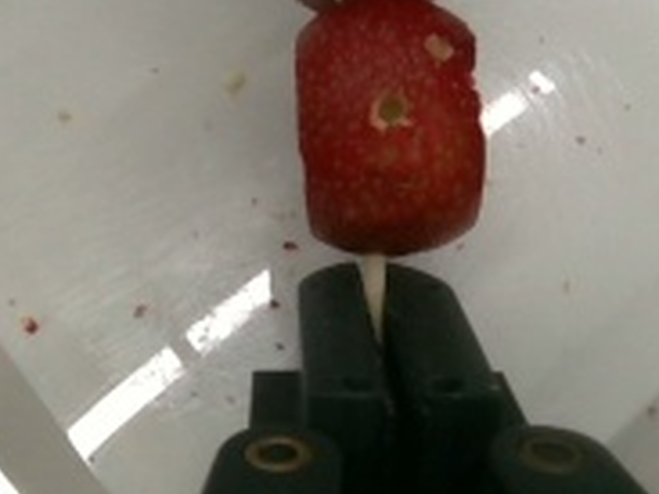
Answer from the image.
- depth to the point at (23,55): 12.6 centimetres
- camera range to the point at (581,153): 13.3 centimetres
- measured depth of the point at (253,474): 6.7 centimetres
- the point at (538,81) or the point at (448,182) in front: the point at (448,182)
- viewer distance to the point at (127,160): 12.2 centimetres
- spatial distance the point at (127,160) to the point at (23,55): 2.5 centimetres
